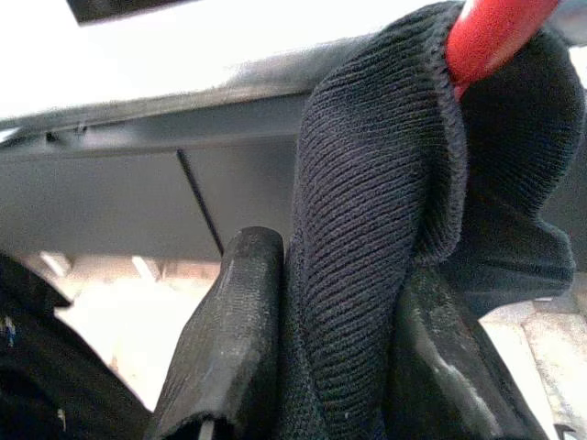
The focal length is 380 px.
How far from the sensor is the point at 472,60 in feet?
0.181

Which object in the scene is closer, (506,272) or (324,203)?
(324,203)

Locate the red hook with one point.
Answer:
(491, 33)

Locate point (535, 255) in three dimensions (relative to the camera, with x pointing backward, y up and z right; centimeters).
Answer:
(-9.8, -1.0, 6.4)

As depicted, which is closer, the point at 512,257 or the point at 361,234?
the point at 361,234

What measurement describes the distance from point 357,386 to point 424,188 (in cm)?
3.6

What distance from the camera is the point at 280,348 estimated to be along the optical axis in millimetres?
64

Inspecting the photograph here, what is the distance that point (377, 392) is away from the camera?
6.3cm

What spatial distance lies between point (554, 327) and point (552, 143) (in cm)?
93.0

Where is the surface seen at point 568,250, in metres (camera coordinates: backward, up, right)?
(-0.096, -0.008, 0.071)

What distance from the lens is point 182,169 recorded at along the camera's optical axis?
28.66 inches

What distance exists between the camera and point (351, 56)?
66mm

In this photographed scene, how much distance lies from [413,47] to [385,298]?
42 mm

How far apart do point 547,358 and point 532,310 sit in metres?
0.119

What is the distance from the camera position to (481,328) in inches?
2.37

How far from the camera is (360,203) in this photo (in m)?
0.063

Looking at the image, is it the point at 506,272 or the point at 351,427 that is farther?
the point at 506,272

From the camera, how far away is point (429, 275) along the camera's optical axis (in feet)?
0.221
